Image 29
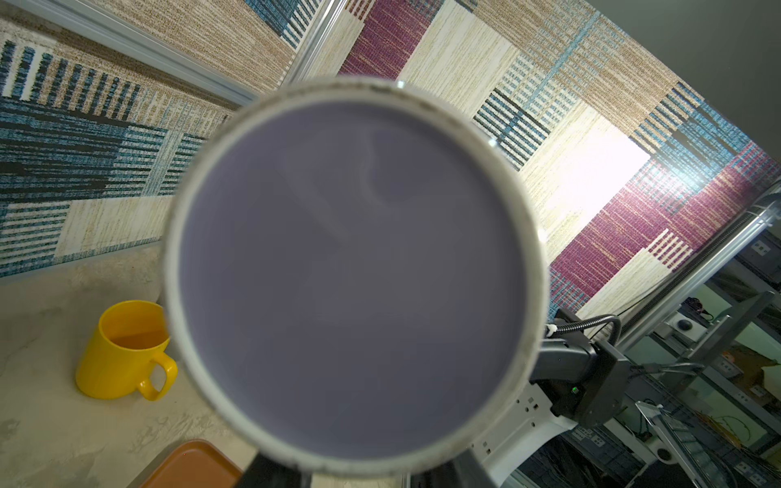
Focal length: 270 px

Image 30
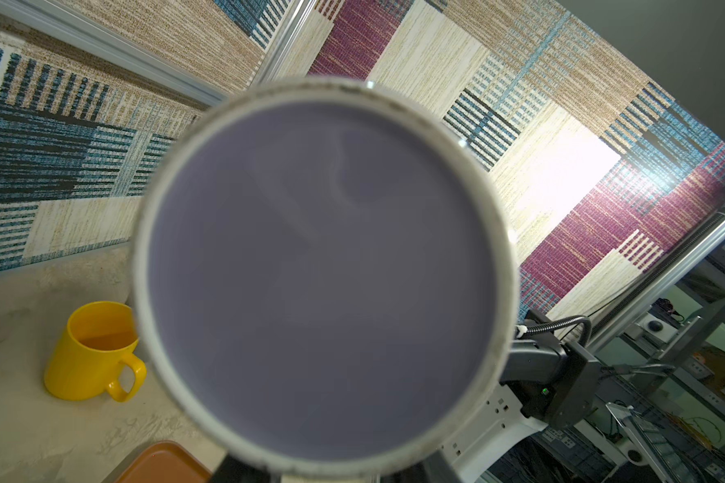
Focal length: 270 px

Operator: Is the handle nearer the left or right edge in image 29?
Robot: Left.
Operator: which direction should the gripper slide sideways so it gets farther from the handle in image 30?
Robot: Right.
